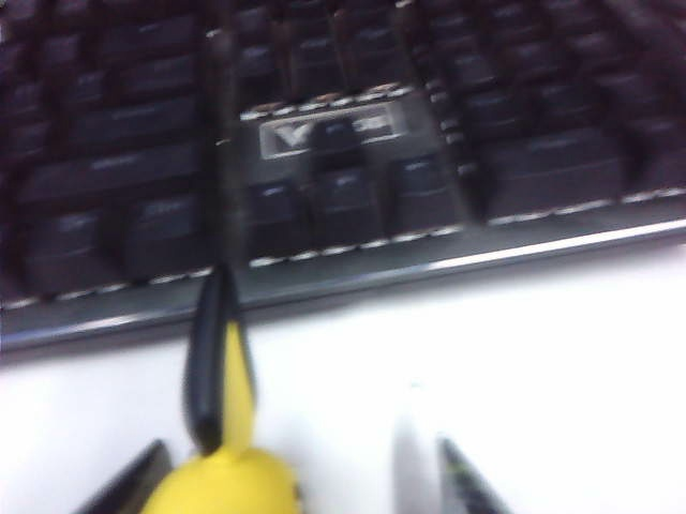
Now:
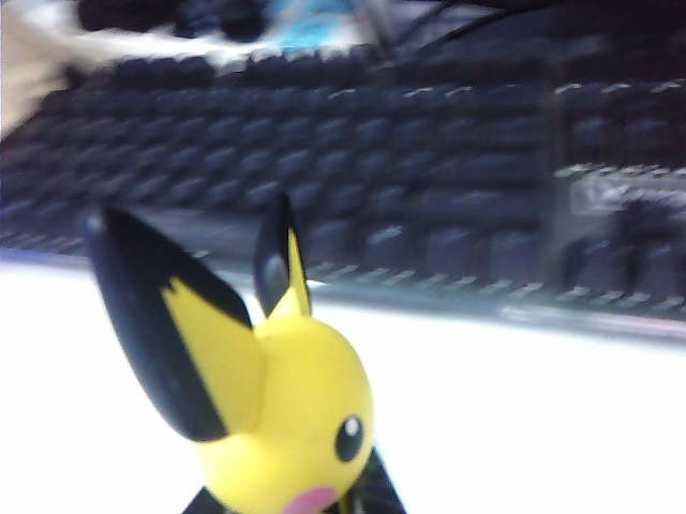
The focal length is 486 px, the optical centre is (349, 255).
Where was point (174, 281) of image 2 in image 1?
on the gripper
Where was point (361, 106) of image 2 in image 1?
out of view
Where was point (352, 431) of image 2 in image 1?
moved
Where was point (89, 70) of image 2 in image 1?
out of view
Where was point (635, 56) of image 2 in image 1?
out of view
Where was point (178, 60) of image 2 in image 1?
out of view
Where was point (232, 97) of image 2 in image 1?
out of view
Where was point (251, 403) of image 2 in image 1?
moved
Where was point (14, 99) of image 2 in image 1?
out of view
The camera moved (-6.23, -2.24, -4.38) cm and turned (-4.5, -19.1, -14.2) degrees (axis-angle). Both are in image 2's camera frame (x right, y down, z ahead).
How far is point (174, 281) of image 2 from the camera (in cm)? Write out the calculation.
Same point in image 1: it moves with the camera, so can't triangulate
Estimated depth ≈ 5.6 cm
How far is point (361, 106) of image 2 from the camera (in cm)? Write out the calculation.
Same point in image 1: out of view, so can't triangulate
Estimated depth ≈ 23.1 cm
